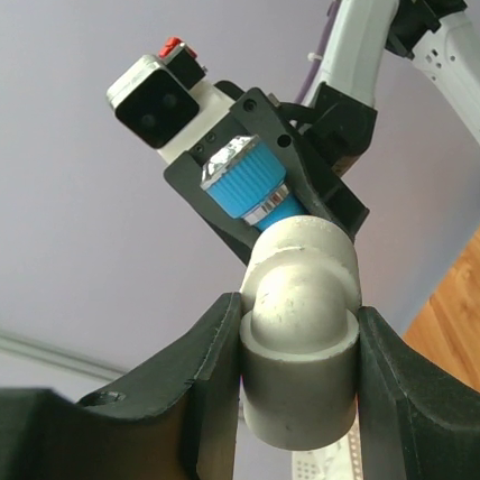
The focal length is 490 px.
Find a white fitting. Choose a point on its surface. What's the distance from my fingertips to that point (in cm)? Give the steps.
Where the fingertips would meet: at (301, 313), depth ≈ 14.9 cm
White fitting: at (300, 284), depth ≈ 12.8 cm
Forward = object depth − fingertip depth = 12.8 − 14.9 = -2.1 cm
Right of the fingertips ≈ 0.0 cm
Down from the fingertips ≈ -1.0 cm
Straight-line distance = √(forward² + right² + down²) = √((-2.1)² + 0.0² + (-1.0)²) = 2.3 cm
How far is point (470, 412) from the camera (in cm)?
7.1
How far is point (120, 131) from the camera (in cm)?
79.6
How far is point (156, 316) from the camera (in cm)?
98.1
